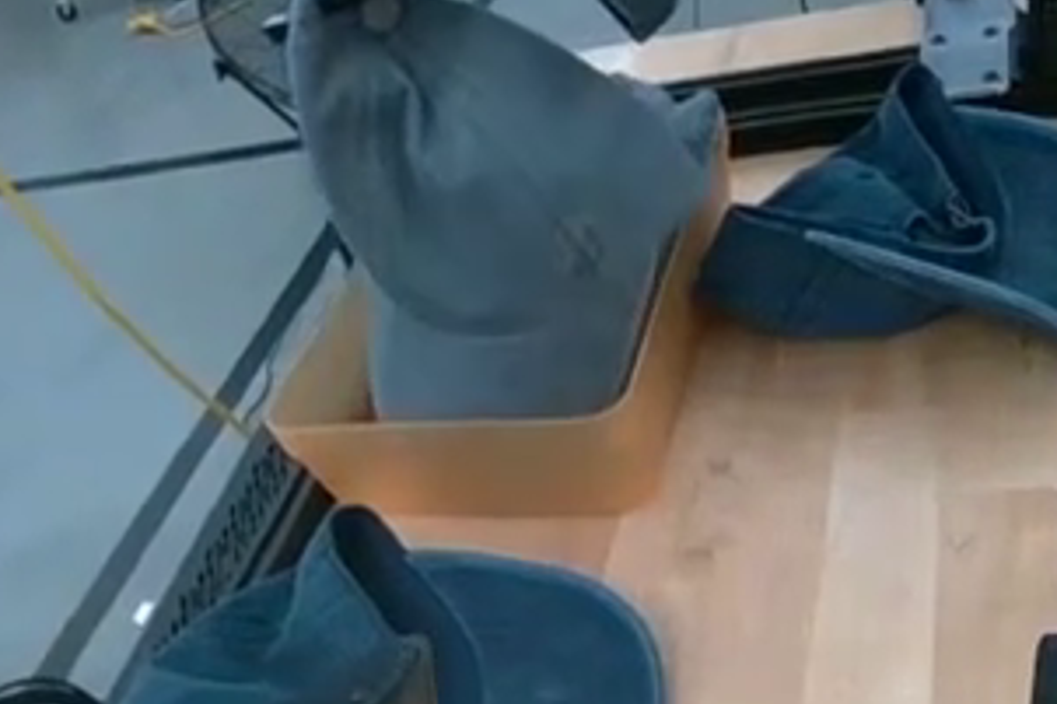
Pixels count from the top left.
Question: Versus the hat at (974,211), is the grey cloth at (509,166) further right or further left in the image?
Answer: left

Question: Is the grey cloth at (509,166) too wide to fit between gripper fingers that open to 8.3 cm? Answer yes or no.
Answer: yes

